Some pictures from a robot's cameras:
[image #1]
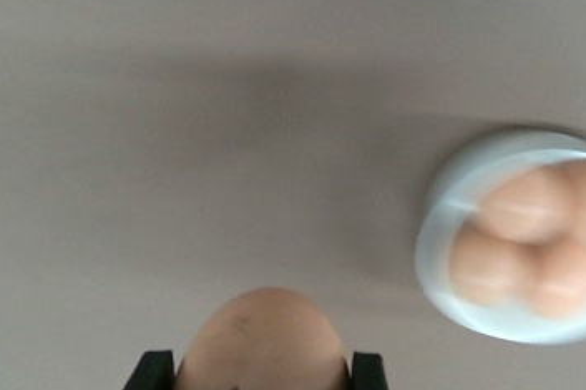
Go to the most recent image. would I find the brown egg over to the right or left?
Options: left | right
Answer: right
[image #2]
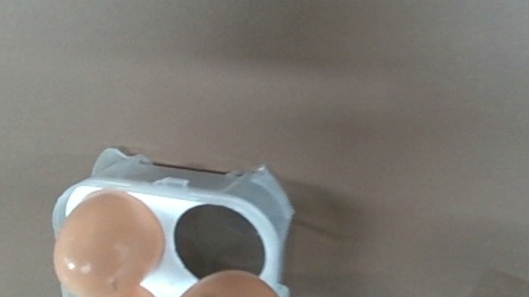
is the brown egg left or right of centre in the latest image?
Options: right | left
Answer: left
